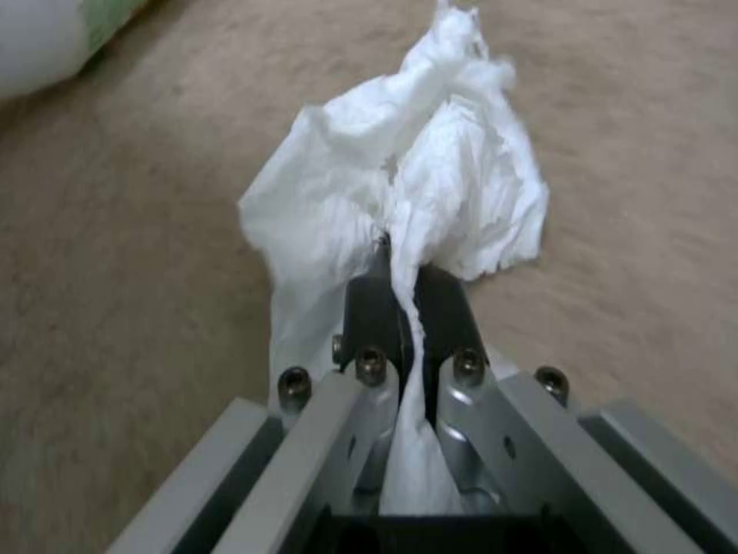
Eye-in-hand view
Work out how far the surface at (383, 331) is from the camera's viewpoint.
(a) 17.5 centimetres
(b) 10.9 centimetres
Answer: (b)
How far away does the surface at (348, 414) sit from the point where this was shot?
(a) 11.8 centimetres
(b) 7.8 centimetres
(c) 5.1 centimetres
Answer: (b)
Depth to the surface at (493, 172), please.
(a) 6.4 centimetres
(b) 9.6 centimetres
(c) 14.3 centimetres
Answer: (c)
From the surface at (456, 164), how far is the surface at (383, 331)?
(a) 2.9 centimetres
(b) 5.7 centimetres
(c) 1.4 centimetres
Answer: (b)
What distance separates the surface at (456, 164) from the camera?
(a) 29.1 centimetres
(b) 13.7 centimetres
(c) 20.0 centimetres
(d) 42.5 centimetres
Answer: (b)
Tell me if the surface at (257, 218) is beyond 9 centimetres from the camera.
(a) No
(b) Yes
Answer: (b)
